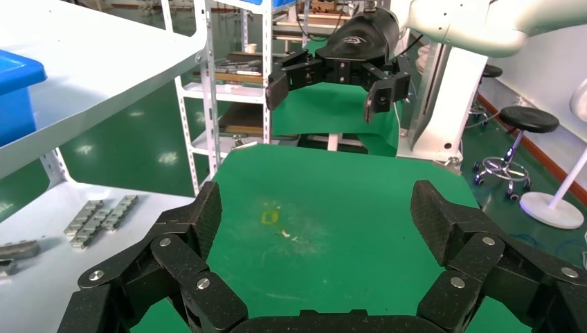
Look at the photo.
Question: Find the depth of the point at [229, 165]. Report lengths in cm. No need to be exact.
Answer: 73 centimetres

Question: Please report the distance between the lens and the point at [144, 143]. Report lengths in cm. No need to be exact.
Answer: 248 centimetres

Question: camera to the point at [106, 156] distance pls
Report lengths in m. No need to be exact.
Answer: 2.31 metres

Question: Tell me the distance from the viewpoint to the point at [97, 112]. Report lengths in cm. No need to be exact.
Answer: 38 centimetres

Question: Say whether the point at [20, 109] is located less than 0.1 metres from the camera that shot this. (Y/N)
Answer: N

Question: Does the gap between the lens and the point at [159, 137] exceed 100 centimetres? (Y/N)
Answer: Y

